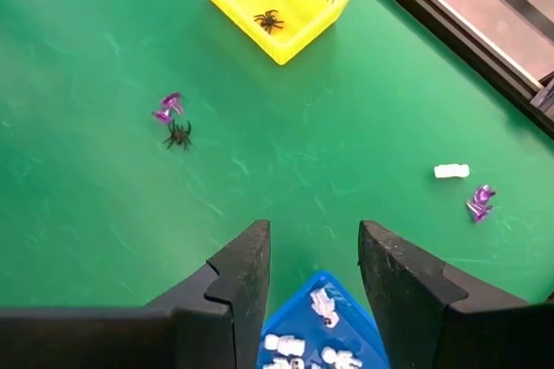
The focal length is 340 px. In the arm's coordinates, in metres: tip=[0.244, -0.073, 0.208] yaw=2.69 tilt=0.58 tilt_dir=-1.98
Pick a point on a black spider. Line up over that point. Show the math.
Black spider: at (269, 19)
Where the gripper would land: (308, 252)
Gap right in the picture ≈ -0.040 m
Gap up in the picture ≈ 0.248 m
Picture right, in the arm's axes = (cos(yaw), sin(yaw)) = (cos(2.69), sin(2.69)) = (-0.900, 0.436)
Picture up, in the arm's axes = (-sin(yaw), cos(yaw)) = (-0.436, -0.900)
Move = gap right × picture right + gap up × picture up = -0.040 × (-0.900, 0.436) + 0.248 × (-0.436, -0.900) = (-0.072, -0.241) m
New position = tip + move = (0.244, -0.073) + (-0.072, -0.241) = (0.172, -0.314) m
Distance to move = √((-0.072)² + (-0.241)²) = 0.252 m
Lined up before the move (within 0.02 m)? 0.252 ≥ 0.02, so no
